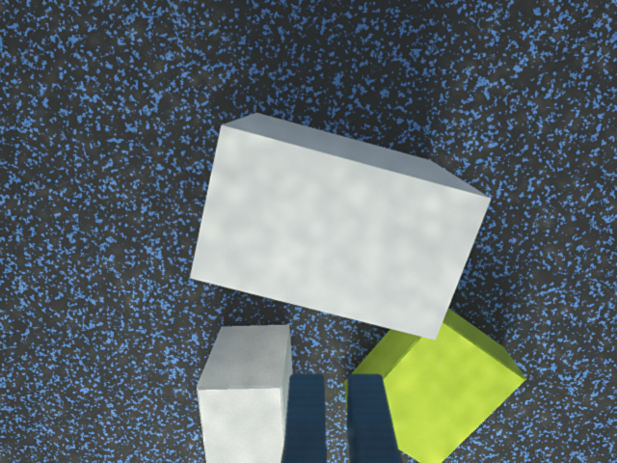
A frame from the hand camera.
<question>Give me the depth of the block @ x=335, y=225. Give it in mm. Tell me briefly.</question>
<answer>About 135 millimetres.</answer>
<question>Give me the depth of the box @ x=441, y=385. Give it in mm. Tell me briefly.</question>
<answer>About 205 millimetres.</answer>
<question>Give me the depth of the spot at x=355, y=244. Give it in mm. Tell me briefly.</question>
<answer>About 137 millimetres.</answer>
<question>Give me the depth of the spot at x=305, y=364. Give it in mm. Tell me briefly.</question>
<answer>About 235 millimetres.</answer>
